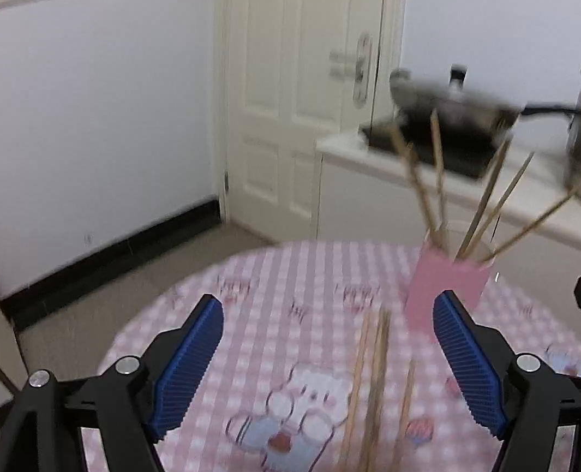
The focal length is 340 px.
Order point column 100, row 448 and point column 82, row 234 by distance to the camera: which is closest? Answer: point column 100, row 448
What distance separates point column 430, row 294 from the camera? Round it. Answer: approx. 13 inches
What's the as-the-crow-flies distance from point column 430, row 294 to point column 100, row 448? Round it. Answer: approx. 14 inches
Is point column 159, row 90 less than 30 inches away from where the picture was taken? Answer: no
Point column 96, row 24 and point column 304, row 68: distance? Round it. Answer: approx. 36 inches
